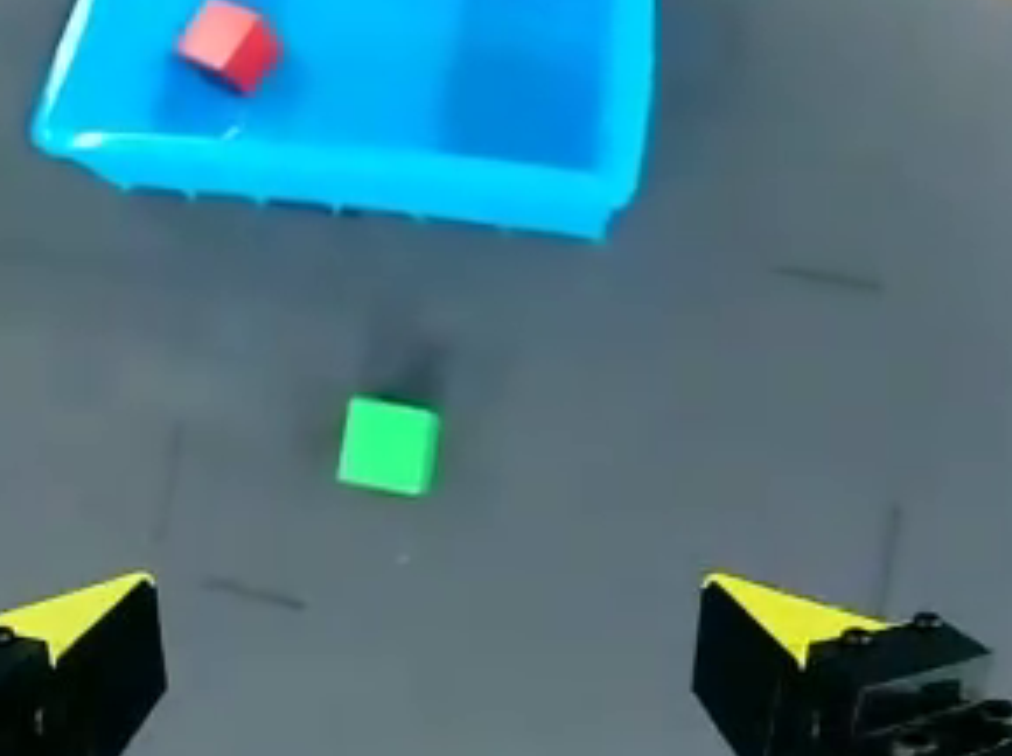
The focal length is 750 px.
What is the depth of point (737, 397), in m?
0.27
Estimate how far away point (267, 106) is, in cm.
31.4
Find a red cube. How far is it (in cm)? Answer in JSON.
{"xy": [232, 43], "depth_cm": 28.6}
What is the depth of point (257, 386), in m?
0.30
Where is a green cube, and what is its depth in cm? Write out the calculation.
Position in the image: (390, 453)
Edges: (346, 438), (435, 456)
Apparent size = √((435 - 346)² + (456 - 438)²) = 91 px
Physical size ≈ 3.2 cm
Depth = focal length × physical size / apparent size = 750 × 3.2 / 91 = 26.4 cm
